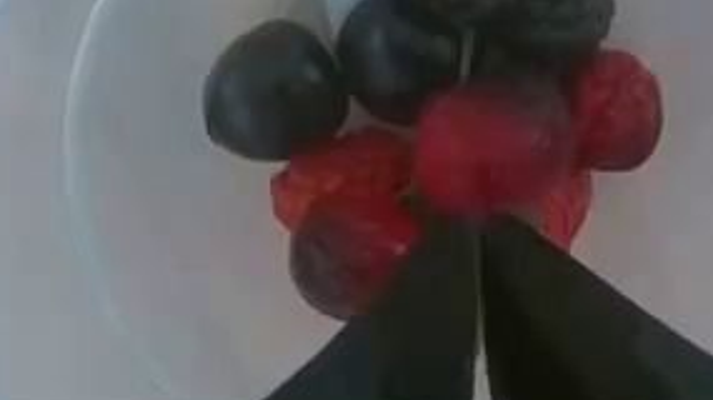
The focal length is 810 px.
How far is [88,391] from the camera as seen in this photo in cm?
18.3

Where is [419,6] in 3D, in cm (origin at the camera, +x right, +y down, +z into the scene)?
(1.0, -3.1, 12.7)

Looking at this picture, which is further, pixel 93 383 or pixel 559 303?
pixel 93 383

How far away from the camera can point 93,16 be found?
15.8 centimetres

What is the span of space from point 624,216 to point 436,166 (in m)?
0.058

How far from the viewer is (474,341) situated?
0.073 metres

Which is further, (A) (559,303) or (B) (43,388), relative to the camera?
(B) (43,388)

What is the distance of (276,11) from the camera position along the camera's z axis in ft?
0.501

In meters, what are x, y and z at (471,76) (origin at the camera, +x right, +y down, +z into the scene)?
(0.019, -0.020, 0.128)

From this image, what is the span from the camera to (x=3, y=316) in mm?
178

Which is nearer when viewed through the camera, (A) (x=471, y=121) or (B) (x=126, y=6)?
(A) (x=471, y=121)

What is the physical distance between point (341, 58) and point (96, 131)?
0.058 metres

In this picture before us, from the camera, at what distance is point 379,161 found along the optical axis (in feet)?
0.440

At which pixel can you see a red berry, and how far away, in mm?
(484,143), 120 mm

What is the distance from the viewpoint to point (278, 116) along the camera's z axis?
0.449 ft

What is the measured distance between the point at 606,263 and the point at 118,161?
0.102 metres

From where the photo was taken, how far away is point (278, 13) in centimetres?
15.3

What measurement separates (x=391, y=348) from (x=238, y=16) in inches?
3.95
